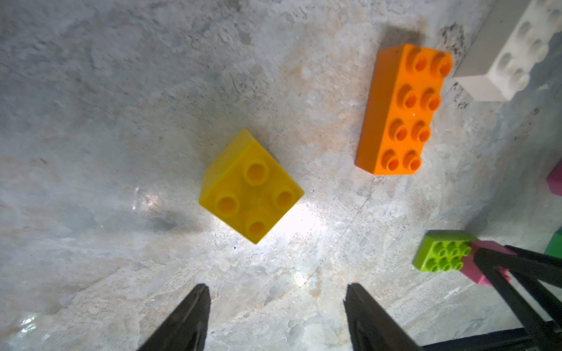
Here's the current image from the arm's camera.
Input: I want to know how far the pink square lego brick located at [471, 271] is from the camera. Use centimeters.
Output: 19cm
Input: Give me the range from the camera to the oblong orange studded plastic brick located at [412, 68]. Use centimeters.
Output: 10cm
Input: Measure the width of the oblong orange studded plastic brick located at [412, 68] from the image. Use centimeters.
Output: 4cm
